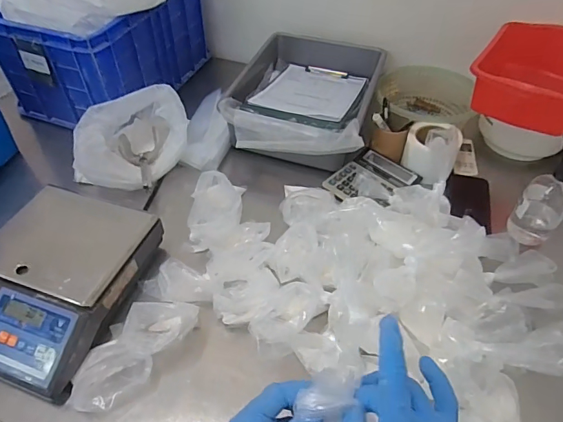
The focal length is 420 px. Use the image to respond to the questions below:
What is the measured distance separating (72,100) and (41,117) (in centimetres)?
16.9

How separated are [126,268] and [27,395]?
8.86 inches

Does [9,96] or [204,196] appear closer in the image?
[204,196]

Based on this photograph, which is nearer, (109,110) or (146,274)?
(146,274)

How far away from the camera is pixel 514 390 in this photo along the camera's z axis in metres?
0.601

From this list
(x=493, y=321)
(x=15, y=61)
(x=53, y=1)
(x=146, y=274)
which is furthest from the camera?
(x=15, y=61)

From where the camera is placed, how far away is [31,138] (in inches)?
44.20

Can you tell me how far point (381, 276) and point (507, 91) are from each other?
1.565 feet

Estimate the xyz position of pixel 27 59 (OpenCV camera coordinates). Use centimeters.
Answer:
(-55.8, -33.2, 90.7)

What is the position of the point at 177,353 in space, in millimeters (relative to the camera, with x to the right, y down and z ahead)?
(-162, 222, 651)

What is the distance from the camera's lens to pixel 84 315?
610 mm

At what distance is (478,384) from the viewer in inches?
24.05

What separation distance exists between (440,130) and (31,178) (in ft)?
3.047

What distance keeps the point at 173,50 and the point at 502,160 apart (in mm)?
858

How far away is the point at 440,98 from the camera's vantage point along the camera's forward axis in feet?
3.627

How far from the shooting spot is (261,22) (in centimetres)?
120.7

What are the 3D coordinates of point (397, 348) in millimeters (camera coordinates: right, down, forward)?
(89, 105, 329)

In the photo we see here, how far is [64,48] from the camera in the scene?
0.860 metres

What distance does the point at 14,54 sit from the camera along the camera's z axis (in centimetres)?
92.4

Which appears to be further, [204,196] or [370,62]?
[370,62]

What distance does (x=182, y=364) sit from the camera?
649 mm

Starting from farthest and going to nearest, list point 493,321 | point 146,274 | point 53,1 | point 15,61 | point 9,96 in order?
1. point 9,96
2. point 15,61
3. point 53,1
4. point 146,274
5. point 493,321

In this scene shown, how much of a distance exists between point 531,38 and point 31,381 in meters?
1.148
